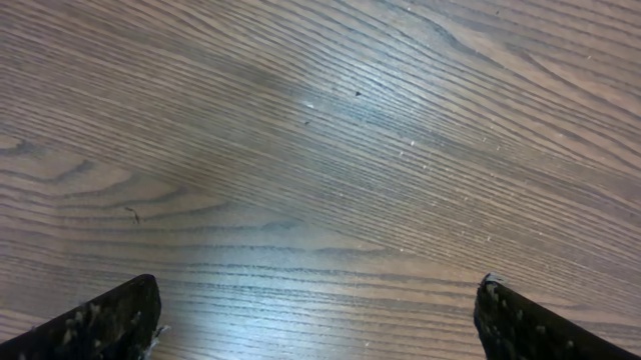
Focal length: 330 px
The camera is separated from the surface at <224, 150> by 8.6 inches.
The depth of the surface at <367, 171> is 9.1 inches.
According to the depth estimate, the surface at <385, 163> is 9.1 inches from the camera.
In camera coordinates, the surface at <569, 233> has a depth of 10.0 inches.
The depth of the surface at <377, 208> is 9.3 inches.
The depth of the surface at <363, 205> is 9.2 inches.
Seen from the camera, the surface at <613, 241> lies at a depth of 10.2 inches.
